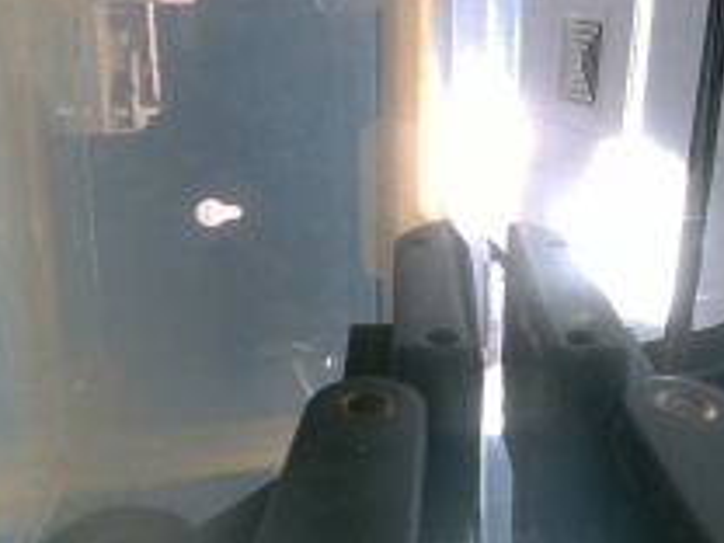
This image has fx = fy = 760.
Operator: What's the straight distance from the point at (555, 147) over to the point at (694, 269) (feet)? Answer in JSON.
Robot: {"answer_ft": 3.7}
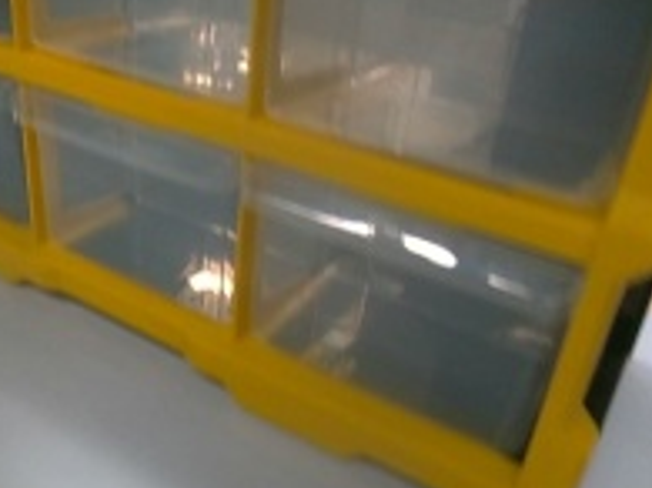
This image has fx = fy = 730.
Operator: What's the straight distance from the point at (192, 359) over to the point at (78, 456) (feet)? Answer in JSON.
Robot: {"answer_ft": 0.2}
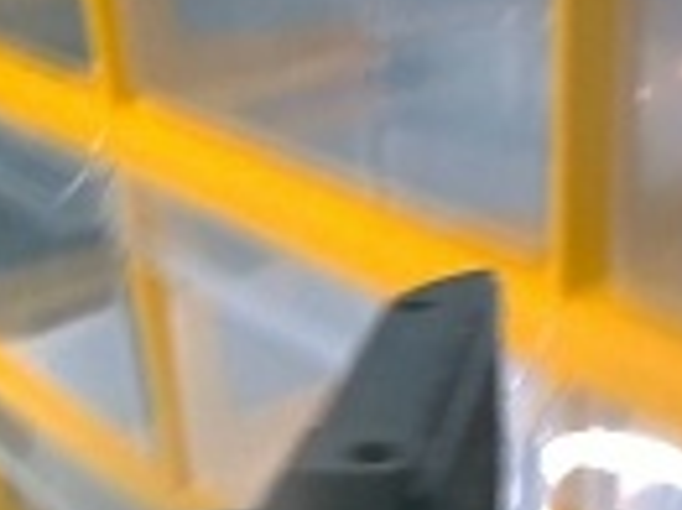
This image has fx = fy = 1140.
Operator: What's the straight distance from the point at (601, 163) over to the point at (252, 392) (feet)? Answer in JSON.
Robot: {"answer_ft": 0.4}
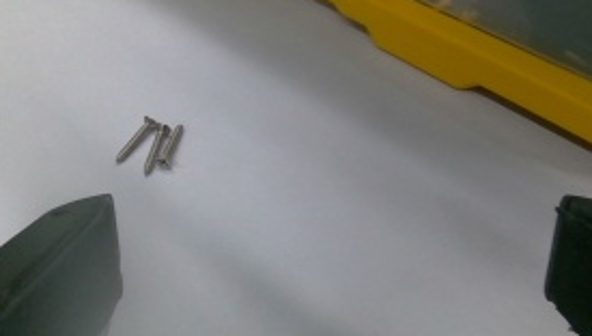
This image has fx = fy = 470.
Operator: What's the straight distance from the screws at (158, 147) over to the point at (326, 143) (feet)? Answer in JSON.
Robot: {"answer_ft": 0.2}
